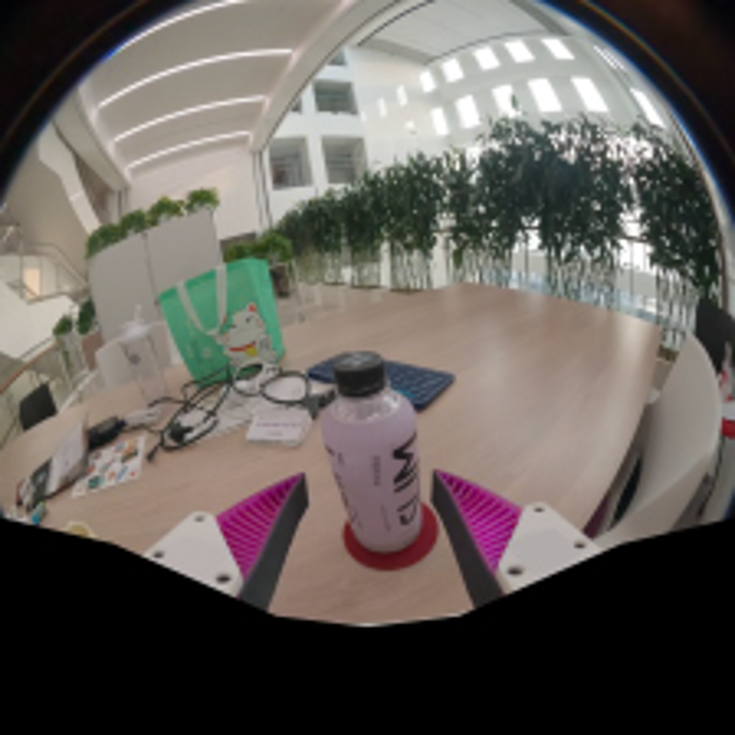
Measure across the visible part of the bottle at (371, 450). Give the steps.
Physical span: about 5.4 cm
Edge pixels: (330, 454), (415, 447)
Span in pixels = sqrt((415 - 330)^2 + (454 - 447)^2) = 85 px
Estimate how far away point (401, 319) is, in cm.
89.9
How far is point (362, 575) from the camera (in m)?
0.193
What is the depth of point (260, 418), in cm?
43.0
